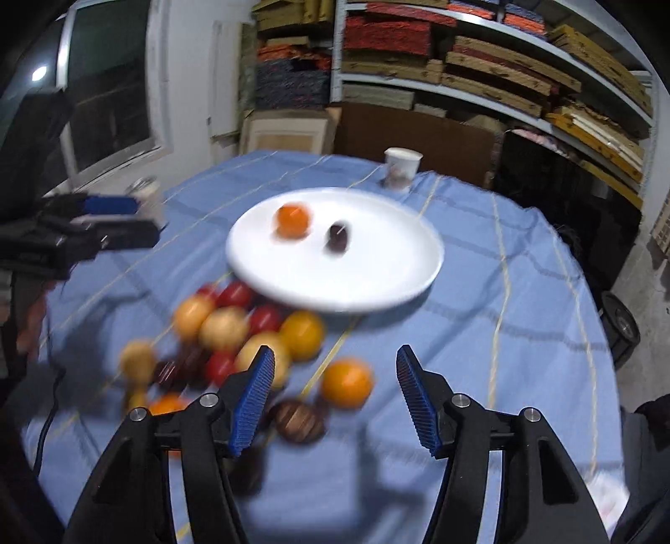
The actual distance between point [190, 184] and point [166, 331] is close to 42cm.
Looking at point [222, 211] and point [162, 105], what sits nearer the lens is point [222, 211].
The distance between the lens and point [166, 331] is 22cm.
